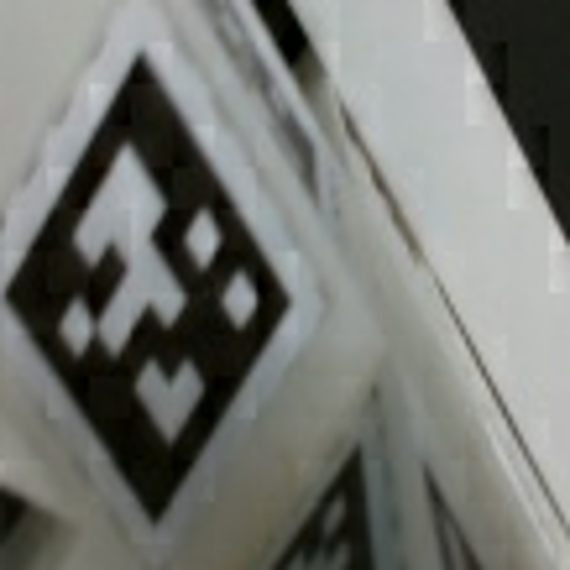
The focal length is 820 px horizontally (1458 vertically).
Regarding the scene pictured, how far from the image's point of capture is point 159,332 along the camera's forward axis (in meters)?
0.081

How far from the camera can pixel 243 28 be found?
0.095m

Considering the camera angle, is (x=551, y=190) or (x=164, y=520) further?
(x=551, y=190)

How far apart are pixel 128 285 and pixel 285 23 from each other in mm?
86

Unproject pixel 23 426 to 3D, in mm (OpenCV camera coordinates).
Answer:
(-26, 8, 83)

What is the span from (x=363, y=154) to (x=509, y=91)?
46 millimetres

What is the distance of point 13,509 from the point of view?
19.6cm

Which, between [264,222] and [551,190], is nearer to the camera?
[264,222]

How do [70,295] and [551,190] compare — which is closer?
[70,295]

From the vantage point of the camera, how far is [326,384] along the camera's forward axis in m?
0.082

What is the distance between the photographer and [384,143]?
0.149 m

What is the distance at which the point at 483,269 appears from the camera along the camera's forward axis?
0.155 meters

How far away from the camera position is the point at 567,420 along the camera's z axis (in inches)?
6.36

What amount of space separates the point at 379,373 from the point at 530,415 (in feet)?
0.289

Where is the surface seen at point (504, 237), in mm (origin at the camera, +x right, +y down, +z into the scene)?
(41, -5, 154)

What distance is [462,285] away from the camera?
0.509ft

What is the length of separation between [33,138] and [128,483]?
2.1 cm

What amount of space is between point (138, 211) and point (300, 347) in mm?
17

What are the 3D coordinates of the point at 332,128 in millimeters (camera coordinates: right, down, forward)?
(8, -16, 145)

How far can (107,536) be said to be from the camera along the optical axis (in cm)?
8.5
